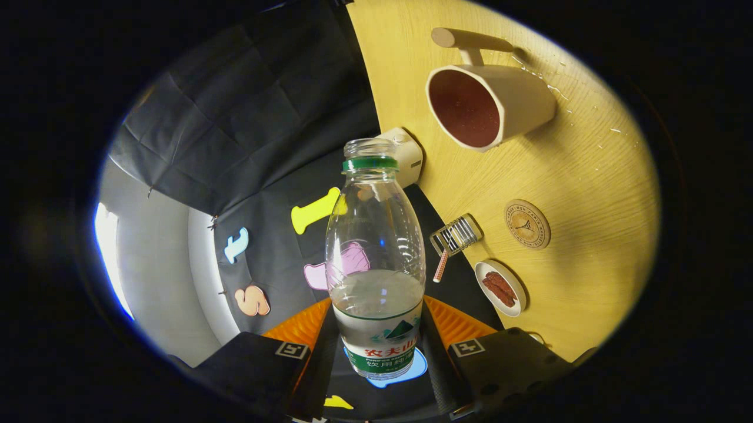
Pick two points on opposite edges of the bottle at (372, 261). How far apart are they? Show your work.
Actual size ≈ 5.8 cm
Edges: (325, 261), (425, 261)
Apparent size = 425 - 325 = 100 px
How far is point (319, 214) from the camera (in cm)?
85.2
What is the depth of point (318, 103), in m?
0.711
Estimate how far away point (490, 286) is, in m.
0.485
